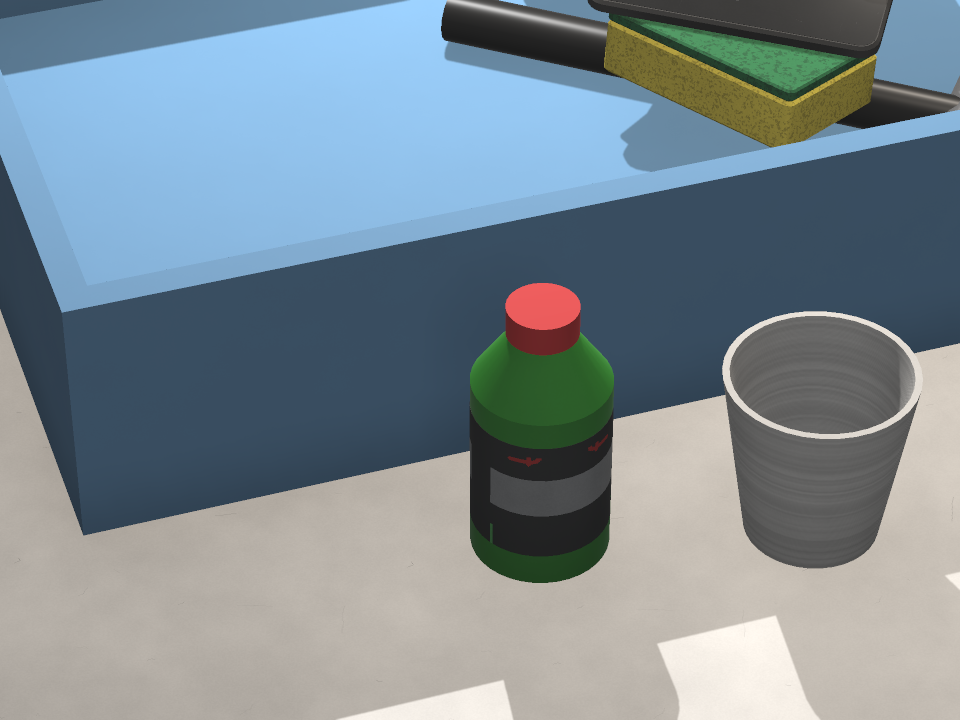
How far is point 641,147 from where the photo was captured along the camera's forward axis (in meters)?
1.688

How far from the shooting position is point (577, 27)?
1723mm

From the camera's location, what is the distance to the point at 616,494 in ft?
4.920

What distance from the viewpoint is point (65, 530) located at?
1482 millimetres

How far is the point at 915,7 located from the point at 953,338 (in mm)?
266

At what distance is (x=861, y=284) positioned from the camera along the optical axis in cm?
153.6

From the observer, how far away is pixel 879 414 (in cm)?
147.0

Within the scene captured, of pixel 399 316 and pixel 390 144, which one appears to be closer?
pixel 399 316

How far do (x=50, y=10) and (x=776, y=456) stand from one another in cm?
53.7

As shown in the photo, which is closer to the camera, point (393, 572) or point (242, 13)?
point (393, 572)

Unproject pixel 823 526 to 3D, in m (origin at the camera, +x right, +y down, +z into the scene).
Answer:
(0.141, 0.068, 1.443)

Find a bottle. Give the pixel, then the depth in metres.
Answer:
[541,442], 1.408 metres

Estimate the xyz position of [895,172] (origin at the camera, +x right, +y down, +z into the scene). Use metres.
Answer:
(0.177, -0.080, 1.502)

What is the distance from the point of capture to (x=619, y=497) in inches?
58.98

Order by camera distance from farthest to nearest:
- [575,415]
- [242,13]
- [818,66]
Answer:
1. [242,13]
2. [818,66]
3. [575,415]

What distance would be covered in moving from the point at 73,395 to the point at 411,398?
0.149 metres

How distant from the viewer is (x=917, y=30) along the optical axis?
69.48 inches

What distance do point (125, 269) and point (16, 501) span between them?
0.160 m
